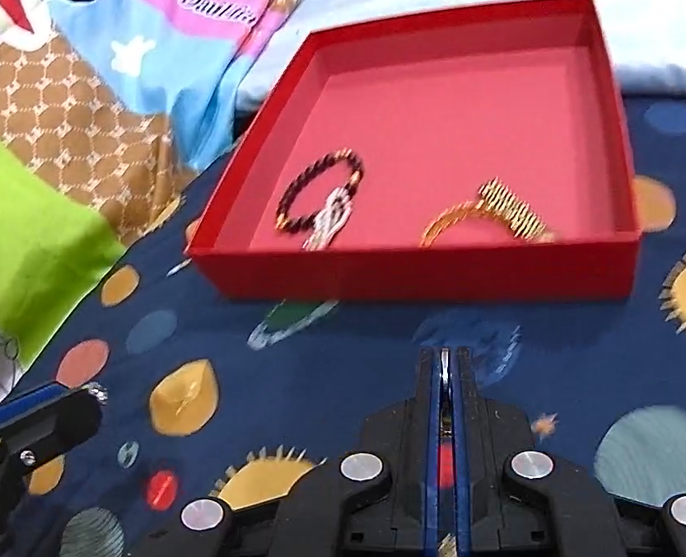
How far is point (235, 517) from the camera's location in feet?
0.241

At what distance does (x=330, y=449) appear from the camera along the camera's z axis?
0.226 meters

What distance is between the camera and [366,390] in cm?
24.0

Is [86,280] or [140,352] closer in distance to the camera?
[140,352]

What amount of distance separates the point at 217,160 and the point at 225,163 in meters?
0.021

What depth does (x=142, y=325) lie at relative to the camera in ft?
1.098

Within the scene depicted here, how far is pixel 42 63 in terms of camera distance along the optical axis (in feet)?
1.407

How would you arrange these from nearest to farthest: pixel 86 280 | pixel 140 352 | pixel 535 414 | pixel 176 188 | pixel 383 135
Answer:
pixel 535 414, pixel 140 352, pixel 383 135, pixel 86 280, pixel 176 188

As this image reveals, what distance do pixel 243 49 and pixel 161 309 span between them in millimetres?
350

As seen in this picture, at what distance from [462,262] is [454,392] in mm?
131

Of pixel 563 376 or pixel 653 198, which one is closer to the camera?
pixel 563 376

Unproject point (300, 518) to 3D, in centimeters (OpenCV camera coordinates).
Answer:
(-0.8, 3.7, 7.2)

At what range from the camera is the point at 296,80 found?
0.397 m

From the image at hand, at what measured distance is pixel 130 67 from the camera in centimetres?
51.3

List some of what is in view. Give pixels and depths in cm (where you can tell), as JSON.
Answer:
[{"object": "gold bracelet", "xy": [494, 210]}, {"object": "red tray", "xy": [412, 276], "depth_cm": 24.6}, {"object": "dark bead bracelet", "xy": [317, 198]}]

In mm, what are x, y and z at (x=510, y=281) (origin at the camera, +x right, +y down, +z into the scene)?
(78, 2, 230)

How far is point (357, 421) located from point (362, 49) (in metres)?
0.321

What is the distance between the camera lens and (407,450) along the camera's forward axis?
0.287 ft
